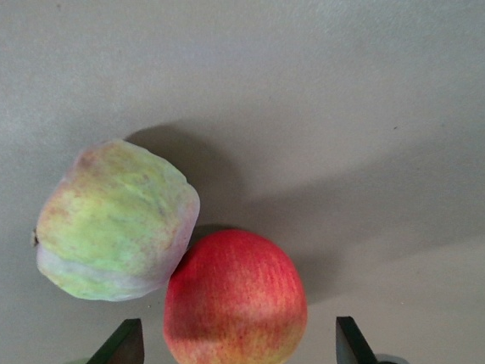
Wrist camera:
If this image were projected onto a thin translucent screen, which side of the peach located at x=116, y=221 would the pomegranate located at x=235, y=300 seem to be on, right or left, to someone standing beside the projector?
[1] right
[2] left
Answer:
[1] right
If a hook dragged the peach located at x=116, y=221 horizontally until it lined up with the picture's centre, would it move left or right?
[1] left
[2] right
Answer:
[2] right
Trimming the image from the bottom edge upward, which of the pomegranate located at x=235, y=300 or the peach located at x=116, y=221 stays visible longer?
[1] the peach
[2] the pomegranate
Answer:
[1] the peach
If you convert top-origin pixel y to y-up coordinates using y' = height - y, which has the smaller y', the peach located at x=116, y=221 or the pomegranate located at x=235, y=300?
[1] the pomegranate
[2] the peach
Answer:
[1] the pomegranate
